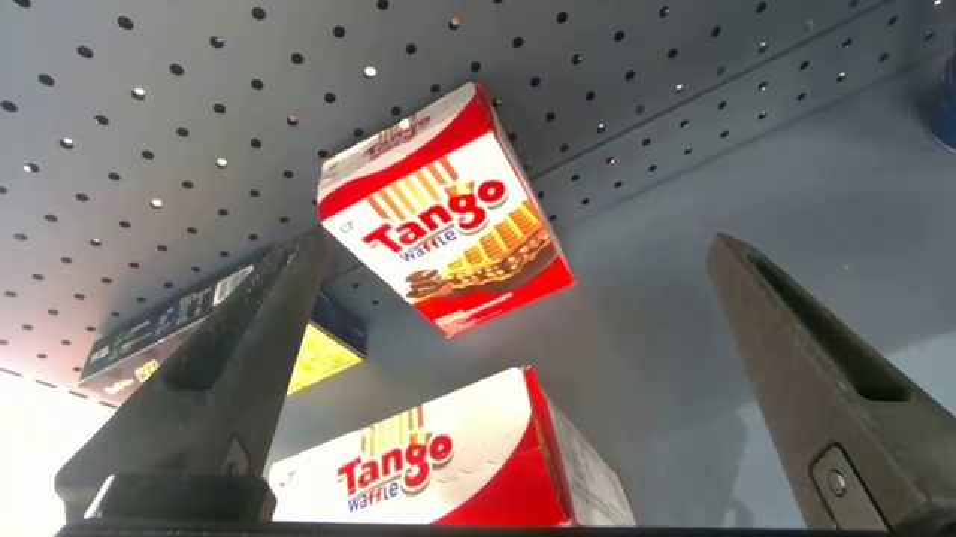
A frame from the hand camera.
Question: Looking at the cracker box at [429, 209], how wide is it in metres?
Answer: approximately 0.099 m

